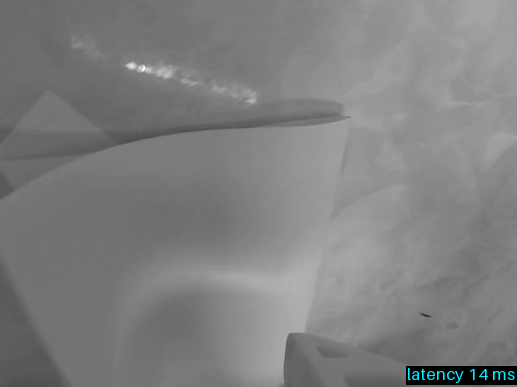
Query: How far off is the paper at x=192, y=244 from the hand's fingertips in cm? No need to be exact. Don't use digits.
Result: Three centimetres.
